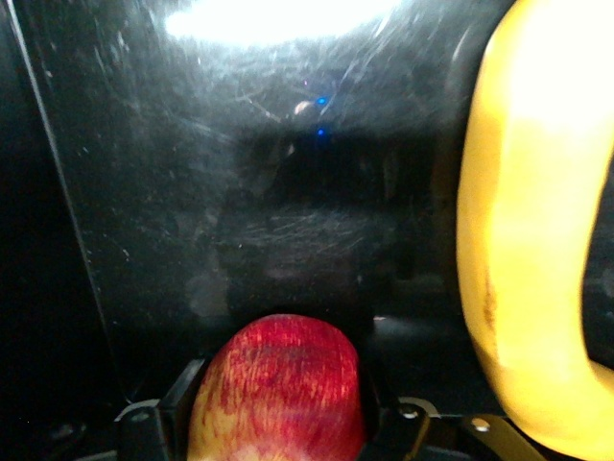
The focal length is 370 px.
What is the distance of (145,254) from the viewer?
0.530 ft

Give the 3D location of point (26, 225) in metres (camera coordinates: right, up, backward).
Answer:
(-0.105, 0.003, -0.136)

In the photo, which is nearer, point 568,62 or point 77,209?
point 568,62

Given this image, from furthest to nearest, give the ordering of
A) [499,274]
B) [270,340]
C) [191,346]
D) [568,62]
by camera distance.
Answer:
1. [191,346]
2. [270,340]
3. [499,274]
4. [568,62]

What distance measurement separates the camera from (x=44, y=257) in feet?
0.471

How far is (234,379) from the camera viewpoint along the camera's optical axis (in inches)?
5.07

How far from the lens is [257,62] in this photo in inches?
5.12

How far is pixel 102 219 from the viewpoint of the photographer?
0.513ft

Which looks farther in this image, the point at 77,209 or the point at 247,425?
the point at 77,209

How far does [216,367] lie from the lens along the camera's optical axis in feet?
0.455

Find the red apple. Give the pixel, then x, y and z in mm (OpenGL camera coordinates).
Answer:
(278, 385), at (-11, -51, -125)

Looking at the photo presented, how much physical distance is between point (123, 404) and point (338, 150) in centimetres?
16.9

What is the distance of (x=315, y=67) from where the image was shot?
12.9 cm

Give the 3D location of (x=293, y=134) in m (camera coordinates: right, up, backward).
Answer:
(-0.006, 0.037, -0.139)

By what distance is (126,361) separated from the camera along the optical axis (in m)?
0.184

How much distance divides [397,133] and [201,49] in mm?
76

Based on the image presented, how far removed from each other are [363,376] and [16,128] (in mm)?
155

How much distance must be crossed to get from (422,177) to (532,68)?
51 mm
